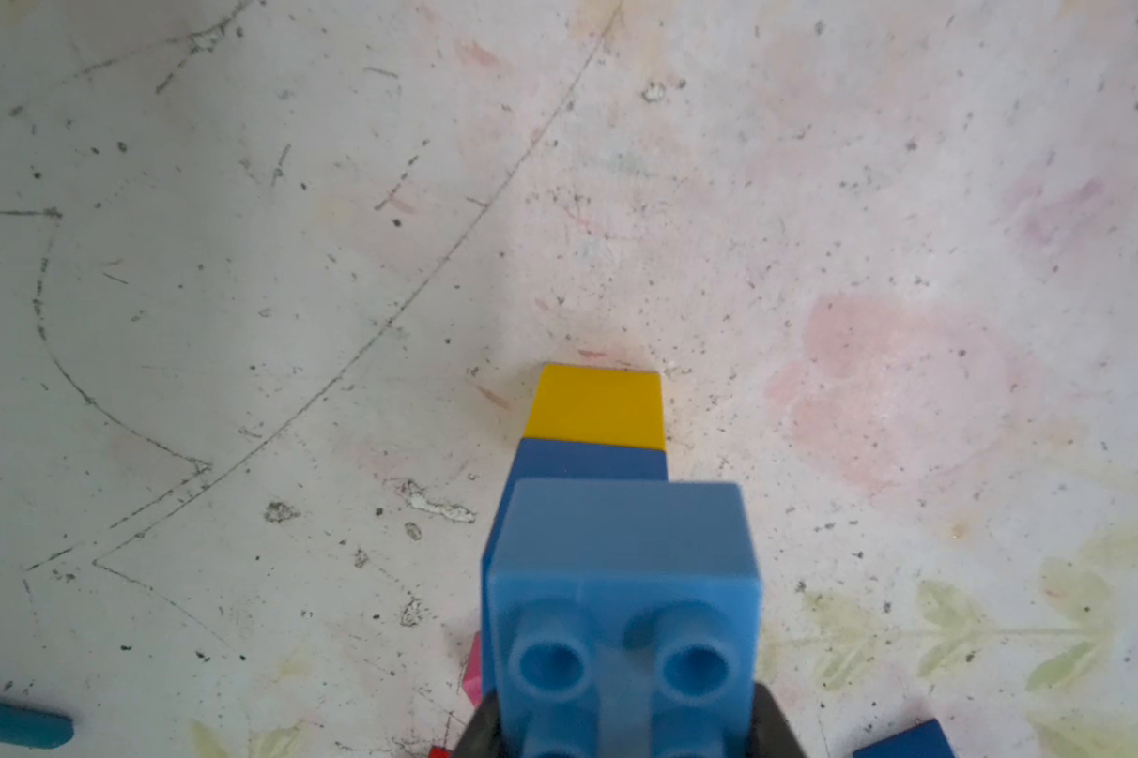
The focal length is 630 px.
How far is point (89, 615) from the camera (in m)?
0.207
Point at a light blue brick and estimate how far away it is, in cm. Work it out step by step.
Position in the image: (622, 564)
Edge pixels: (501, 708), (749, 718)
Size in the image = sqrt((749 - 501)^2 + (718 - 708)^2) = 248 px
Real size: about 3.1 cm
Distance = focal length * real size / size in the image = 630 * 3.1 / 248 = 7.9 cm
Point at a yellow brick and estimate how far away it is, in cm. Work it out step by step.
Position in the image: (603, 408)
Edge pixels: (534, 400), (662, 412)
Size in the image = sqrt((662 - 534)^2 + (412 - 400)^2) = 129 px
Real size: about 3.1 cm
Distance = focal length * real size / size in the image = 630 * 3.1 / 129 = 15.1 cm
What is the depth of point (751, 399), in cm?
17.4
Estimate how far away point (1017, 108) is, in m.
0.146
